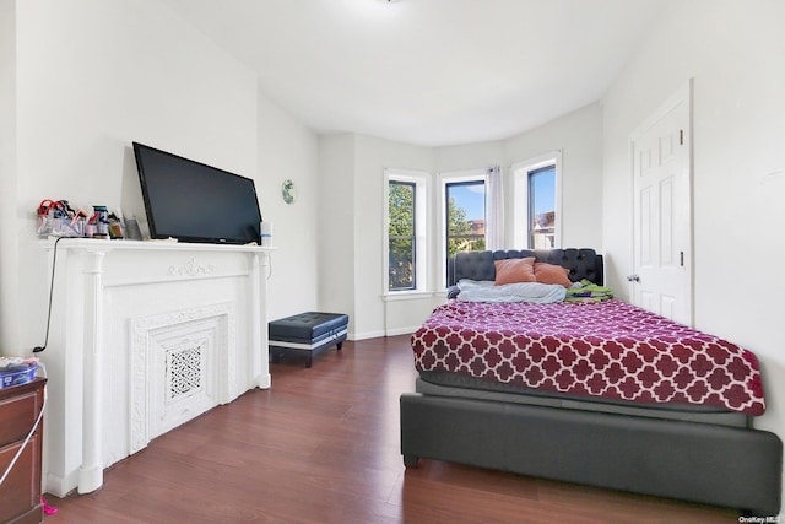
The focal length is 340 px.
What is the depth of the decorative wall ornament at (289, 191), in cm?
397.9
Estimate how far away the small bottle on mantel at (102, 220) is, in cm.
174.4
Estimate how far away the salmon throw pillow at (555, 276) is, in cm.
348.4
